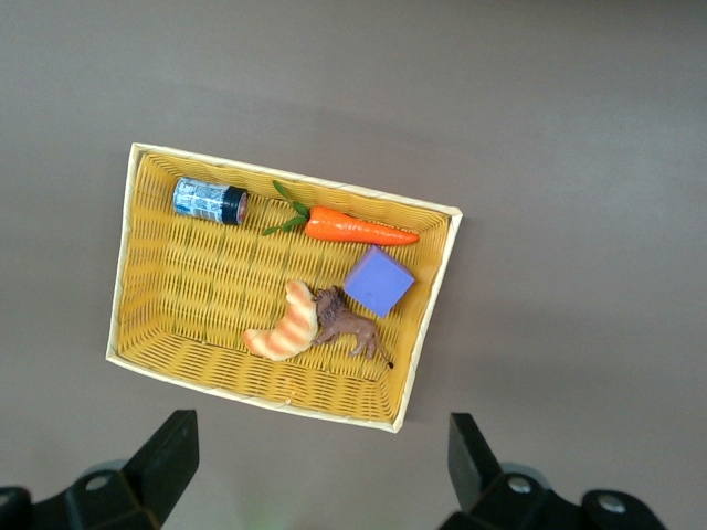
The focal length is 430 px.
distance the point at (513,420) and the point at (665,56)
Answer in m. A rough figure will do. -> I get 0.50m.
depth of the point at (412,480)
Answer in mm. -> The point at (412,480) sits about 622mm away.
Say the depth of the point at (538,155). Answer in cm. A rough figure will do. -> The point at (538,155) sits about 54cm away.
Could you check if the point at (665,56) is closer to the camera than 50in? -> Yes
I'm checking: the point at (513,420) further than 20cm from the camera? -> Yes
